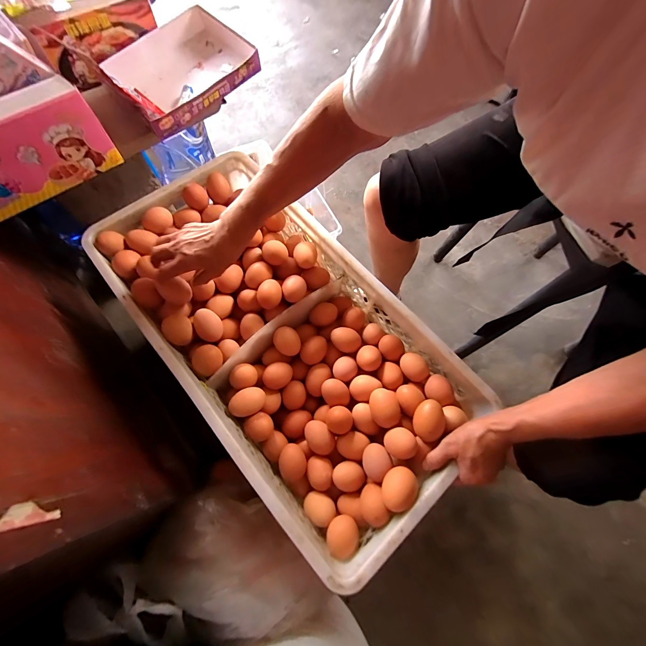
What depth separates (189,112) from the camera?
1.641 feet

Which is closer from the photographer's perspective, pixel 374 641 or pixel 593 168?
pixel 593 168

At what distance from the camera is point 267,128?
1038mm

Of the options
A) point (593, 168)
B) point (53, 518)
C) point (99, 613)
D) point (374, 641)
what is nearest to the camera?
point (593, 168)

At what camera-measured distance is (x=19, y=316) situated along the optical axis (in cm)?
39.6

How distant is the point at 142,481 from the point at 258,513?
21.4 centimetres

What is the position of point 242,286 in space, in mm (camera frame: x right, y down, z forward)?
(-139, -64, 514)

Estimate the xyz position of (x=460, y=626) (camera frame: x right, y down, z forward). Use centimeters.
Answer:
(27.6, 61.1, 59.9)

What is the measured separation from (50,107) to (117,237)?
174 mm

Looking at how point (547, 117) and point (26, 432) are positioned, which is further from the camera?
point (26, 432)

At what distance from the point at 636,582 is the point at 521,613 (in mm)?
259

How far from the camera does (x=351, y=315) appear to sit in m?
0.533

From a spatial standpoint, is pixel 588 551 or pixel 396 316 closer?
pixel 396 316

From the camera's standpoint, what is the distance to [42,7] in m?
0.420

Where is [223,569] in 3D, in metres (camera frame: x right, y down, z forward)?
(-0.136, 0.337, 0.407)

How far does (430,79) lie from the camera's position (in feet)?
0.767

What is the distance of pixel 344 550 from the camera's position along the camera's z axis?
381 mm

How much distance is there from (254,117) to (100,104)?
666mm

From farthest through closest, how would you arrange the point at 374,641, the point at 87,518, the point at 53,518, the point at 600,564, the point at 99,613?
the point at 600,564 → the point at 374,641 → the point at 99,613 → the point at 87,518 → the point at 53,518

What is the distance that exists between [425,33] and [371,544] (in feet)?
1.664

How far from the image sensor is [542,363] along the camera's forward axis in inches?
30.66

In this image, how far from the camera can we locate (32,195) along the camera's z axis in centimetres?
43.2

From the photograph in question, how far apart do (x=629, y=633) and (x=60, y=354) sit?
45.82 inches
